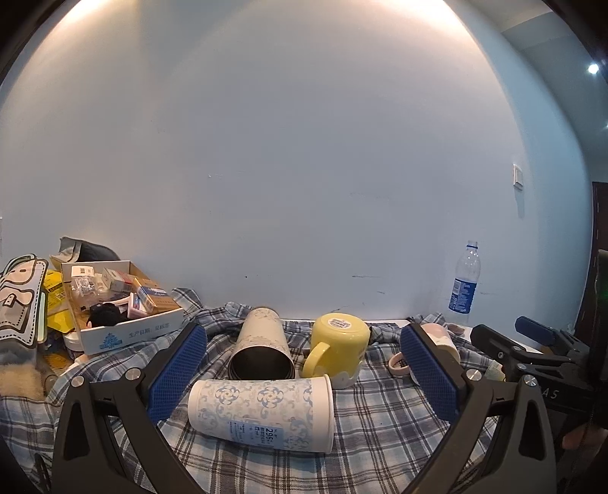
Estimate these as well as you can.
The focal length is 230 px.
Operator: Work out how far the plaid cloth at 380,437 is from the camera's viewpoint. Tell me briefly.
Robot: Somewhere near 20.1 centimeters.
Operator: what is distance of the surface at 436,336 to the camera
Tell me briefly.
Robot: 30.8 centimeters, roughly.
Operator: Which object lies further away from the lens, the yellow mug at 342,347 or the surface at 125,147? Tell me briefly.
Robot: Looks like the surface at 125,147.
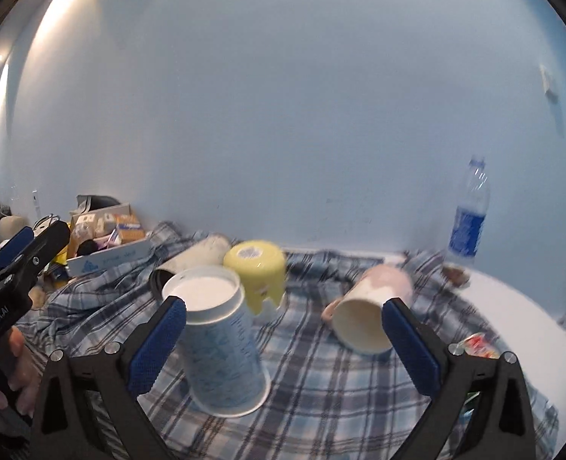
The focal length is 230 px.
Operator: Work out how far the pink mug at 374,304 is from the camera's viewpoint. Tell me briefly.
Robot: Somewhere near 21.9 centimeters.
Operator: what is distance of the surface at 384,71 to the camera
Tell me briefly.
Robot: 34.7 centimeters, roughly.
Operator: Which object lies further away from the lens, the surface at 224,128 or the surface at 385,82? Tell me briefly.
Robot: Looks like the surface at 224,128.
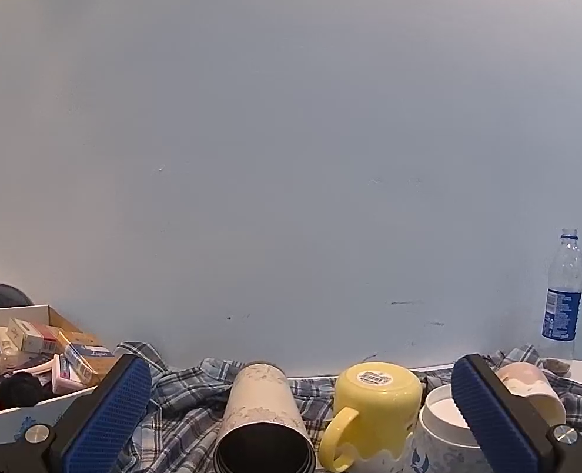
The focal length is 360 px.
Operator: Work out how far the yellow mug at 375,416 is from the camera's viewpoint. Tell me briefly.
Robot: Somewhere near 27.7 centimeters.
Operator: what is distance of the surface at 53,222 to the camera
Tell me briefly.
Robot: 45.3 centimeters, roughly.
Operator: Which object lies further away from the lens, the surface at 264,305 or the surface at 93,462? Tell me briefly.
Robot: Looks like the surface at 264,305.
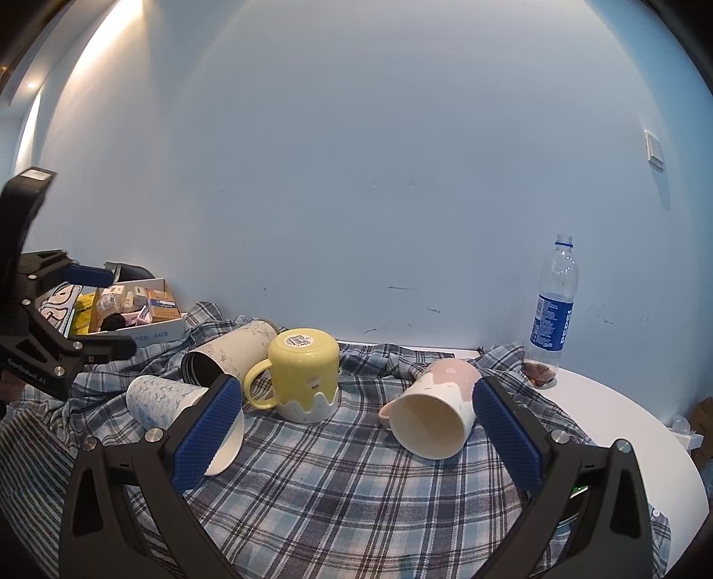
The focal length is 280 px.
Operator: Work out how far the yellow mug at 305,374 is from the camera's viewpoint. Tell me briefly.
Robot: Somewhere near 27.9 centimeters.
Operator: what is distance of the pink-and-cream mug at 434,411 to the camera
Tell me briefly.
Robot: 23.2 centimeters, roughly.
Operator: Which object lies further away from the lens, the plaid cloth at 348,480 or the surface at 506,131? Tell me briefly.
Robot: Looks like the surface at 506,131.
